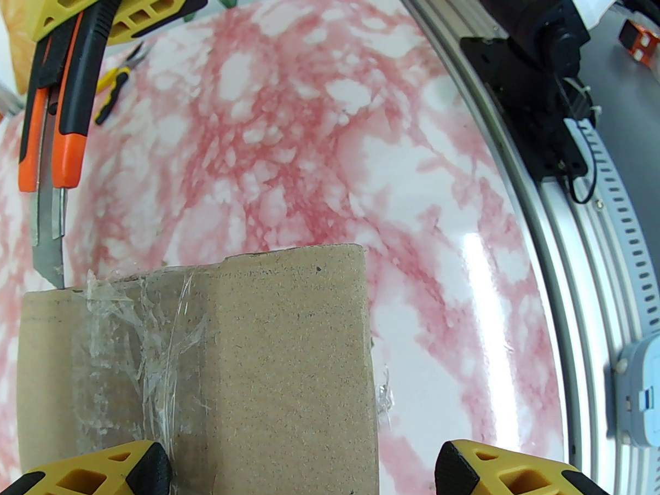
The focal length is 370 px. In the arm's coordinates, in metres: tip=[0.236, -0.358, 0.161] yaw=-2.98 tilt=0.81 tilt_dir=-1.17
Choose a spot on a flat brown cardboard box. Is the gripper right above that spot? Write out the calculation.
Flat brown cardboard box: at (288, 384)
Spot straight below the gripper: (281, 452)
Offset right in the picture ≈ 0.003 m
Offset up in the picture ≈ 0.020 m
Picture right, in the arm's axes = (cos(yaw), sin(yaw)) = (cos(-2.98), sin(-2.98)) = (-0.987, -0.161)
Picture up, in the arm's axes = (-sin(yaw), cos(yaw)) = (0.161, -0.987)
Move = offset right * picture right + offset up * picture up = 0.003 * (-0.987, -0.161) + 0.020 * (0.161, -0.987) = (0.000, -0.020) m
Goal = tip + move = (0.236, -0.358) + (0.000, -0.020) = (0.236, -0.378) m
Distance to move = sqrt(0.000^2 + (-0.020)^2) = 0.02000 m
Lined up (within 0.02 m)? 0.02000 >= 0.02, so no
